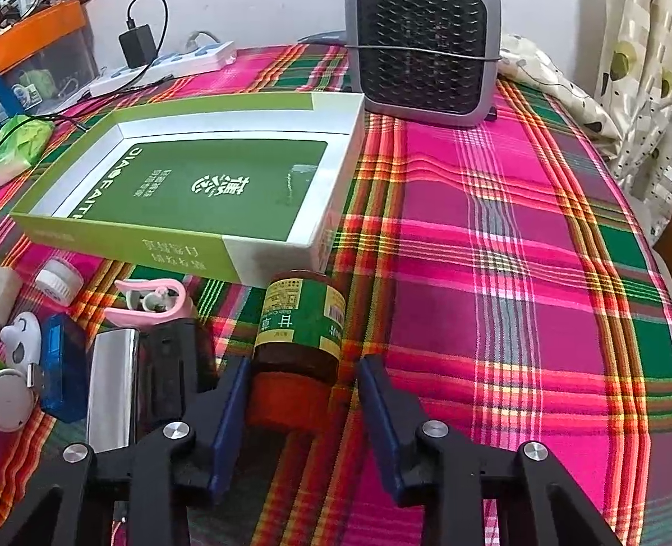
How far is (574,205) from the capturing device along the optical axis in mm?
195

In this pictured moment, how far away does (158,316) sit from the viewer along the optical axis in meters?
0.133

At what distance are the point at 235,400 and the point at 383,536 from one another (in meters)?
0.073

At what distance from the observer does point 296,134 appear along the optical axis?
244 mm

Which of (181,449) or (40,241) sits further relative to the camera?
(40,241)

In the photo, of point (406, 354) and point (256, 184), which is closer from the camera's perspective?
point (406, 354)

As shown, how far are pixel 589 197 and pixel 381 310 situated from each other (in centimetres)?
19.1

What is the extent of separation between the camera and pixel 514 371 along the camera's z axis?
5.08 inches

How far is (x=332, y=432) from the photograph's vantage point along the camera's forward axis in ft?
0.392

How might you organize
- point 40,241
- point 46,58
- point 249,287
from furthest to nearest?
point 46,58 > point 40,241 > point 249,287

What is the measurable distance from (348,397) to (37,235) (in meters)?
0.242

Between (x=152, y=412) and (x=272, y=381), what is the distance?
0.051m

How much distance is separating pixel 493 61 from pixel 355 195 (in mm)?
151

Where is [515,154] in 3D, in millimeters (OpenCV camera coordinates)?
(143, -93, 235)

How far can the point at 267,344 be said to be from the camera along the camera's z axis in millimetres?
102

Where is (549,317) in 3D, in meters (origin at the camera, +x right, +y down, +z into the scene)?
(0.105, 0.021, 0.144)

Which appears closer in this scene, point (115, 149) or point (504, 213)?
point (504, 213)

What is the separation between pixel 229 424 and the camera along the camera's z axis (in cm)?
7.6

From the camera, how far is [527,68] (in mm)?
316

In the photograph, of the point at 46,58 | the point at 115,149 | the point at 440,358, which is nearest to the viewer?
the point at 440,358

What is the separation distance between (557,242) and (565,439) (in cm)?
11.3

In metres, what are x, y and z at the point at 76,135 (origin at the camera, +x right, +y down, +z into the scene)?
(-0.323, -0.179, 0.320)

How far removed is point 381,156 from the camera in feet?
0.743
